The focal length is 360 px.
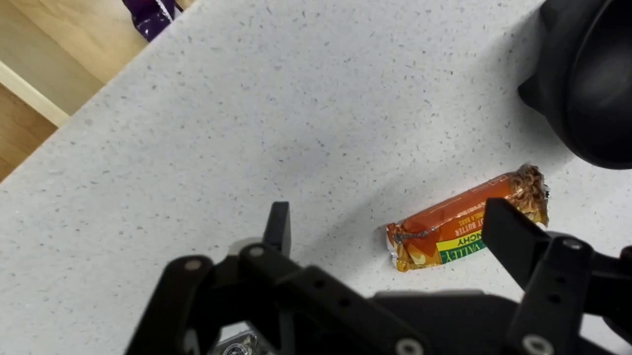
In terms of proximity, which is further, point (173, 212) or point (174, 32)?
point (173, 212)

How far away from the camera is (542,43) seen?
216 millimetres

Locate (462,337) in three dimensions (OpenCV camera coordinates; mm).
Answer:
(32, 36, 80)

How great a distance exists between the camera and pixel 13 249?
230 millimetres

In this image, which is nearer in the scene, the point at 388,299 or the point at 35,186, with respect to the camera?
the point at 388,299

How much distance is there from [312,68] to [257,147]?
0.06 meters

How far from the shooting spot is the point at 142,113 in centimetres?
21.0

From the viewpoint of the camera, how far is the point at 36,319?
0.26 m

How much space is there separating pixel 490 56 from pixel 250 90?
0.515ft

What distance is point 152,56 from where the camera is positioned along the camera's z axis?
0.20m

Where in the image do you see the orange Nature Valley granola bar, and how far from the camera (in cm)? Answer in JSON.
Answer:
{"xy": [456, 220], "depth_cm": 26.2}

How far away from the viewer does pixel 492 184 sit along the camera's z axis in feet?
0.89

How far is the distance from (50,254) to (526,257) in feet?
0.90

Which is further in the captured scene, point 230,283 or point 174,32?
point 174,32

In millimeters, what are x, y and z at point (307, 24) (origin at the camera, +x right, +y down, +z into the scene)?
(-7, -86, 207)

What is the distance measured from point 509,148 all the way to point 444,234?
3.24 inches

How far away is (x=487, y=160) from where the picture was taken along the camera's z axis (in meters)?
0.27

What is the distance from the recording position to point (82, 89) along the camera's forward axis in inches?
11.91
